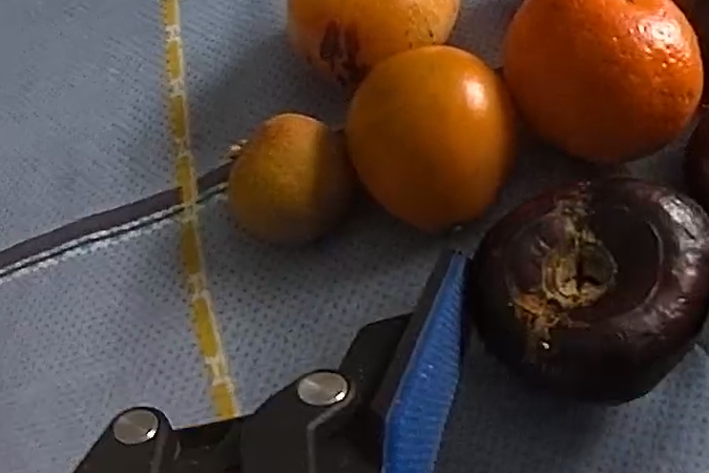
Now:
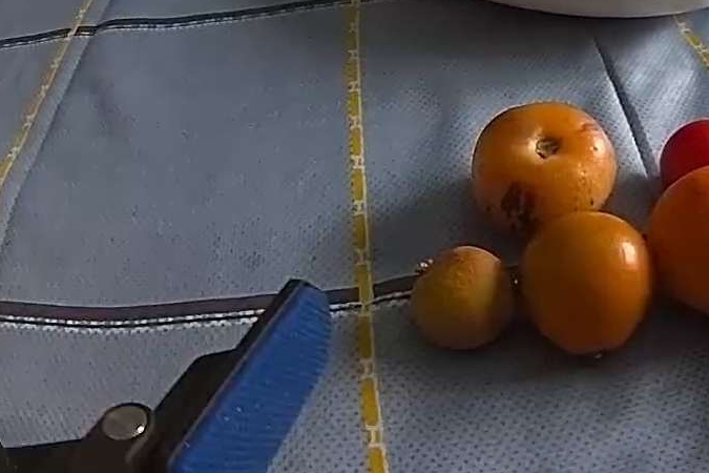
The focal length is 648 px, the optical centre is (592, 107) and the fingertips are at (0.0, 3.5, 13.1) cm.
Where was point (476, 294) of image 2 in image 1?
[297, 175]
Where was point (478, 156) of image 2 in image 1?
out of view
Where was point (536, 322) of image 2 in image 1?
[376, 197]
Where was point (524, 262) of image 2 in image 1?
[349, 123]
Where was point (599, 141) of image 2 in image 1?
out of view
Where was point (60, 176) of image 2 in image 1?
out of view
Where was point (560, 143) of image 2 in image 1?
out of view
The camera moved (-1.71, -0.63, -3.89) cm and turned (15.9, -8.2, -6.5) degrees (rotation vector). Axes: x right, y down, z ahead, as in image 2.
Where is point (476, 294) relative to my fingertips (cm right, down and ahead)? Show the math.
Match in image 1: (297, 175)
Lens distortion: too large to triangulate
Estimated depth ≈ 16.3 cm
Right of the camera ≈ -3.0 cm
Down from the camera ≈ 4.9 cm
From the fingertips = (right, down, depth) − fingertips = (-3.0, 4.9, 16.3) − (0.0, 3.5, 13.1) = (-3.0, 1.4, 3.2) cm
Between the fingers? no
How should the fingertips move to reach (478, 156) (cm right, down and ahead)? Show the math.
Match in image 1: out of view, so can't triangulate
Estimated depth ≈ 19.5 cm
Right of the camera = (x − centre x) × depth / focal length = (478 − 592) × 19.5 / 648 = -3.4 cm
Down from the camera = (y − centre y) × depth / focal length = (156 − 107) × 19.5 / 648 = 1.5 cm
From the fingertips = (right, down, depth) − fingertips = (-3.4, 1.5, 19.5) − (0.0, 3.5, 13.1) = (-3.4, -2.0, 6.4) cm
Between the fingers? no
